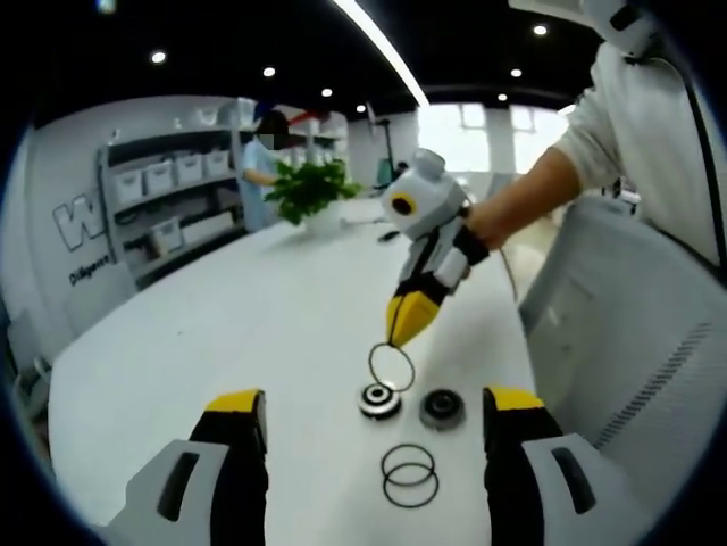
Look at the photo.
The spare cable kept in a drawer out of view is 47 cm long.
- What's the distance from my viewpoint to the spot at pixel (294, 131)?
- around 297.8 centimetres
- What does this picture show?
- A hand-held gripper with a yellow tip holds a thin black ring above a white table, where there are two small round parts and more rings.
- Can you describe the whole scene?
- This is a wide-angle view of a bright room with a long white table, shelves of white bins along the wall and a dark ceiling with lights. A person on the right works at the table with a hand-held gripper, and another person in light blue stands near a leafy green plant farther back. The yellow-tipped jaws of the camera's own gripper show at the bottom.
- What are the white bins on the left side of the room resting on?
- The white bins are on the shelves against the wall.
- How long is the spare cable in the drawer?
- The spare cable is 47 cm long.
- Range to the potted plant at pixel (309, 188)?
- around 77.9 centimetres
